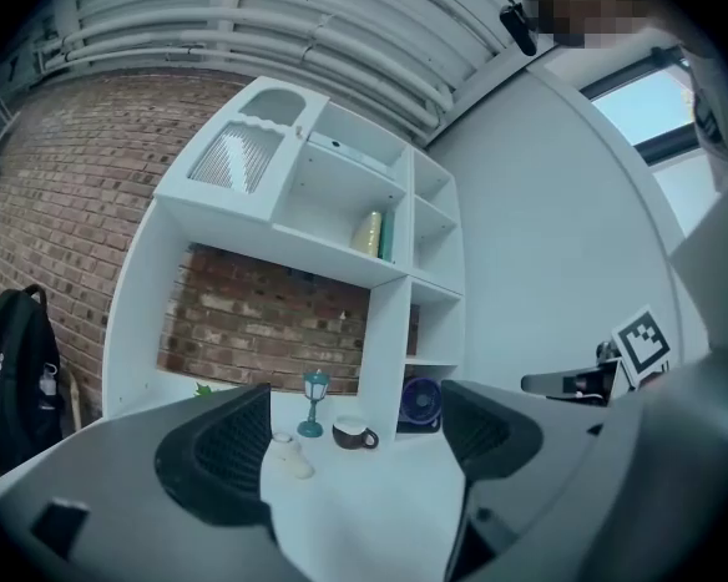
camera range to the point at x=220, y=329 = 56.3cm.
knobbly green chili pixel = Not visible.
